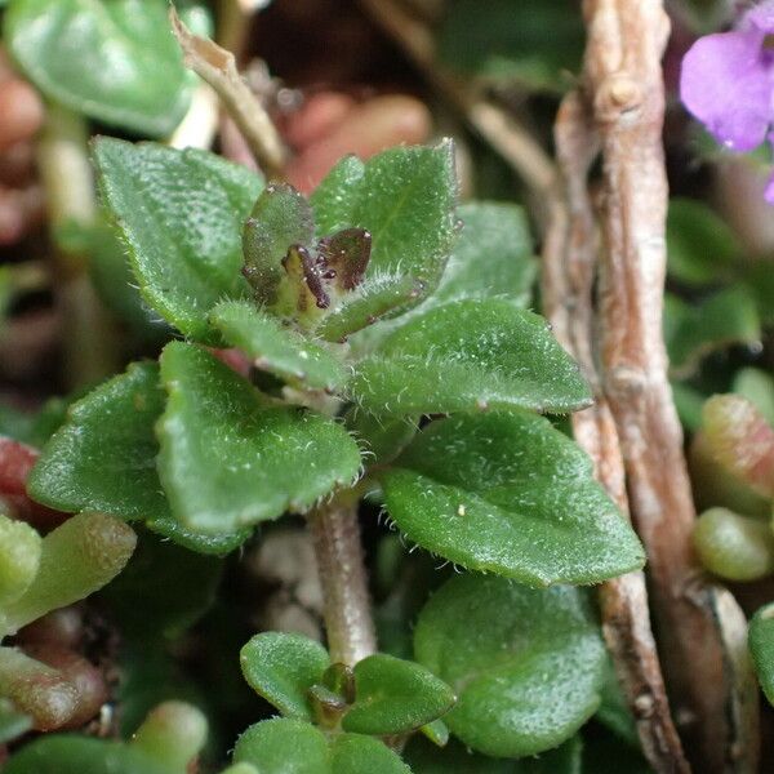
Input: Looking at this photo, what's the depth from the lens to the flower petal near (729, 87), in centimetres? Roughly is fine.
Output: 5 cm from the camera.
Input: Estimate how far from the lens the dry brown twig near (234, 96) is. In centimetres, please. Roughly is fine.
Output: The camera is 5 cm from the dry brown twig near (234, 96).
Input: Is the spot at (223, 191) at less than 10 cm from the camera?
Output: yes
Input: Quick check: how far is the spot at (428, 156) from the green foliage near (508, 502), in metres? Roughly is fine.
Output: Just about 0.01 m.
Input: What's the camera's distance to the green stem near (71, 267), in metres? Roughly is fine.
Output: Maybe 0.06 m.
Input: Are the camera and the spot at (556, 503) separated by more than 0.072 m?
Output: no
